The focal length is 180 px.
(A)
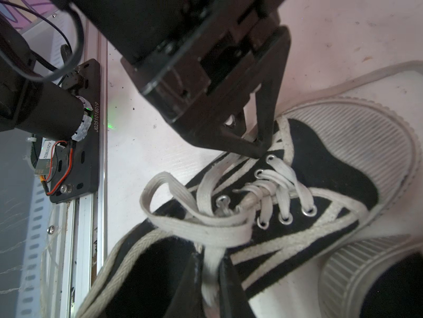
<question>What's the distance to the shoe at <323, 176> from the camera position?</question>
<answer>around 115mm</answer>
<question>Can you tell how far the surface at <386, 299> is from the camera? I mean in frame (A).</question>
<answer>around 77mm</answer>
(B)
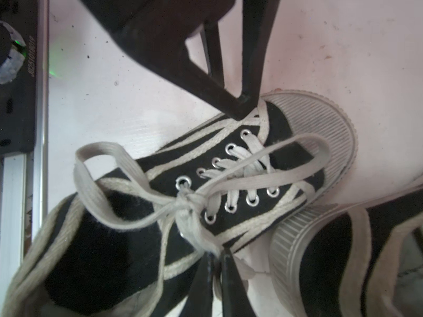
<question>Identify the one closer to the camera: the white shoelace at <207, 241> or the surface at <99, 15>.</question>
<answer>the surface at <99, 15></answer>
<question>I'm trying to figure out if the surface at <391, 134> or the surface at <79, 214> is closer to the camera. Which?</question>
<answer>the surface at <79, 214></answer>
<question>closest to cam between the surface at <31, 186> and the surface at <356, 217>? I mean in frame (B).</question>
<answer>the surface at <356, 217></answer>
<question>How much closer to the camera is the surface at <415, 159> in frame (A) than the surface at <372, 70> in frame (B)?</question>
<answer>68mm</answer>
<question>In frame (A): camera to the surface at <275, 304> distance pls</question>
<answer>around 136mm</answer>
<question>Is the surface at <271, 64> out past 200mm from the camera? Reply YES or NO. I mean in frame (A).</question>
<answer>NO</answer>
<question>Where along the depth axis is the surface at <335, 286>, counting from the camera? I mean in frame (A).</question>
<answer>around 102mm</answer>
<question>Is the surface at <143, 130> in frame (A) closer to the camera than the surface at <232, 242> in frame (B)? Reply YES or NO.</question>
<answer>NO</answer>
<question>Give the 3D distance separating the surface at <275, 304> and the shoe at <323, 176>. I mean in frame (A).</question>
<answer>around 98mm</answer>
